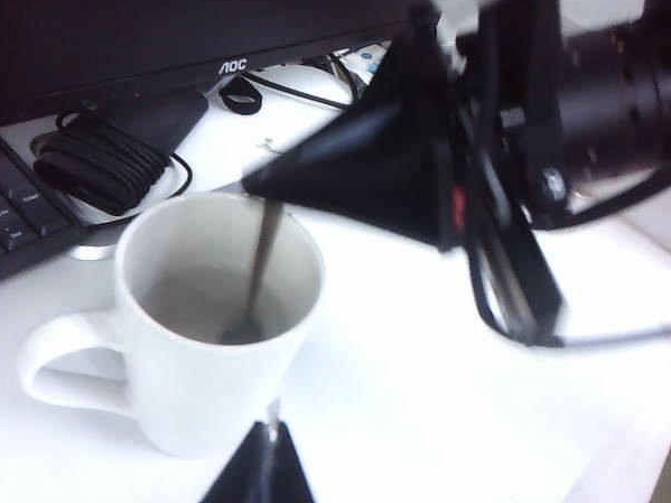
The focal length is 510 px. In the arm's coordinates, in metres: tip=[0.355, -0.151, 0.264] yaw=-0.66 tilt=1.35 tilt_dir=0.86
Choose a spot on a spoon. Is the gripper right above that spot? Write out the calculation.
Spoon: pixel (258, 271)
Where the gripper would land: below the picture
Offset right in the picture: about -0.004 m
Offset up in the picture: about 0.122 m
Picture right, in the arm's axes = (cos(yaw), sin(yaw)) = (cos(-0.66), sin(-0.66)) = (0.790, -0.613)
Picture up, in the arm's axes = (-sin(yaw), cos(yaw)) = (0.613, 0.790)
Move = offset right * picture right + offset up * picture up = -0.004 * (0.790, -0.613) + 0.122 * (0.613, 0.790) = (0.072, 0.099) m
New position = tip + move = (0.355, -0.151) + (0.072, 0.099) = (0.427, -0.052) m
Length of the move = sqrt(0.072^2 + 0.099^2) = 0.122 m
Lined up (within 0.02 m)? 0.122 >= 0.02, so no
